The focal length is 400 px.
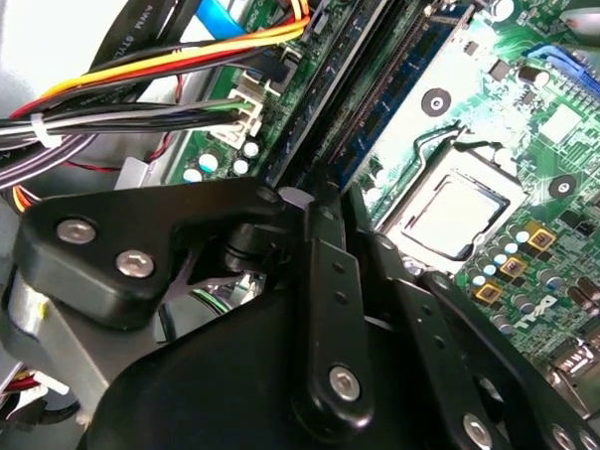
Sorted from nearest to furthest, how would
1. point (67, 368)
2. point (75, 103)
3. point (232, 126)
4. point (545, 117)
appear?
point (67, 368) → point (75, 103) → point (232, 126) → point (545, 117)

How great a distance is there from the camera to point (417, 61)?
139 millimetres

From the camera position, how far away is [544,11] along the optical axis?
141 millimetres

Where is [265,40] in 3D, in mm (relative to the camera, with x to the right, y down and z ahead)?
(-10, -52, 108)

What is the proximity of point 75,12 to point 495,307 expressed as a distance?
0.242 meters

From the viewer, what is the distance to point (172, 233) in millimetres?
86

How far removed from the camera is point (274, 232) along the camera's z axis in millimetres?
111

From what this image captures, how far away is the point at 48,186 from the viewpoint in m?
0.186

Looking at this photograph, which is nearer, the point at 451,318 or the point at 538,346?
the point at 451,318

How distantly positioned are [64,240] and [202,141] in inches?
3.90

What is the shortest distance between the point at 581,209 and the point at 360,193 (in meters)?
0.112

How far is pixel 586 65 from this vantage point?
0.133 metres

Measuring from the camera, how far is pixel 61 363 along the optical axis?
0.241ft

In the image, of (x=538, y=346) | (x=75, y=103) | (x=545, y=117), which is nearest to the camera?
(x=75, y=103)

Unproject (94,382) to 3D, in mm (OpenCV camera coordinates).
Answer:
(-35, 27, 67)

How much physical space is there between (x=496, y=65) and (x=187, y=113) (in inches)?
4.62

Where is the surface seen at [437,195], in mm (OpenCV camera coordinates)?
(60, -13, 172)

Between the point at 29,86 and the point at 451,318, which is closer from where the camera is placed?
the point at 451,318

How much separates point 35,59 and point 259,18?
0.328 ft

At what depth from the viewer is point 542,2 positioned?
0.456 feet

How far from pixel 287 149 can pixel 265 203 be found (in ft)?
0.149

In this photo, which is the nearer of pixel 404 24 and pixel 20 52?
pixel 404 24

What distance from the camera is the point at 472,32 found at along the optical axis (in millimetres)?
144
